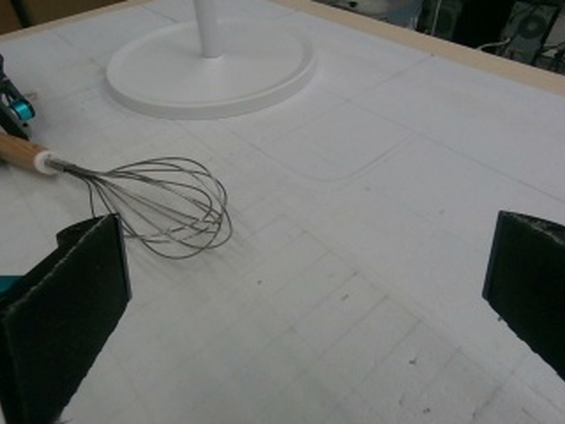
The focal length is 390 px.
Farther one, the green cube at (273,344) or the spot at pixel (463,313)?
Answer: I can't spot any green cube.
